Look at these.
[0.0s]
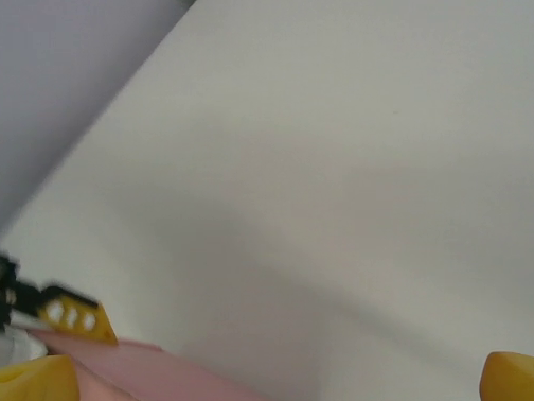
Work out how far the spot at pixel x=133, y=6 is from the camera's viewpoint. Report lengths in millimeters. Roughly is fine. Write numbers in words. seven hundred thirty-two millimetres
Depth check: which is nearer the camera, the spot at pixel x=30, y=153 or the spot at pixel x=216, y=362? the spot at pixel x=216, y=362
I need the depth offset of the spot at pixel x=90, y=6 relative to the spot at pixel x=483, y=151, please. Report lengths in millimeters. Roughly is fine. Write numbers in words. three hundred sixty-two millimetres
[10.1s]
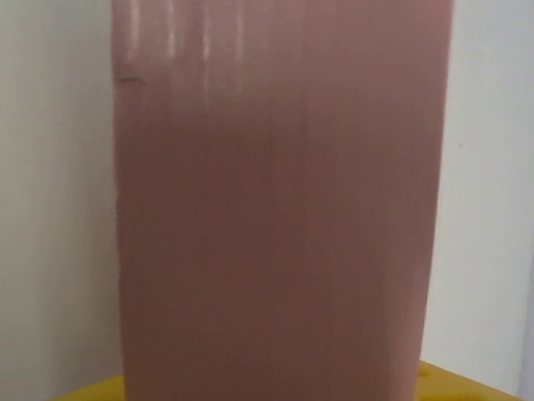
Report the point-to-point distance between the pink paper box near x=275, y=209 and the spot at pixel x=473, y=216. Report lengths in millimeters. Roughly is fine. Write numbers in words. three hundred two millimetres
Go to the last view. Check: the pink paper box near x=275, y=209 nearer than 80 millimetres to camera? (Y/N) Y
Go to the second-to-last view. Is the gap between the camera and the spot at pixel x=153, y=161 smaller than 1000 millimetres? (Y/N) Y
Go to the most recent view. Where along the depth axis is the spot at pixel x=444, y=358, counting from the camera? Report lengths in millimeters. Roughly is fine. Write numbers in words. three hundred millimetres
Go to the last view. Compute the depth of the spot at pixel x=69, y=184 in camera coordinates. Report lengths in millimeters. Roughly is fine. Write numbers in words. one hundred eleven millimetres
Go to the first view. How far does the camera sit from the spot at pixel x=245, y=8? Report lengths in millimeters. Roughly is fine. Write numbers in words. six hundred ninety millimetres
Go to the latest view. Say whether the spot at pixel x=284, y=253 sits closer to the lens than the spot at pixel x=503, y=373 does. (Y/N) Y
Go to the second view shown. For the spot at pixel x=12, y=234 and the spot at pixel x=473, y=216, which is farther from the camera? the spot at pixel x=473, y=216
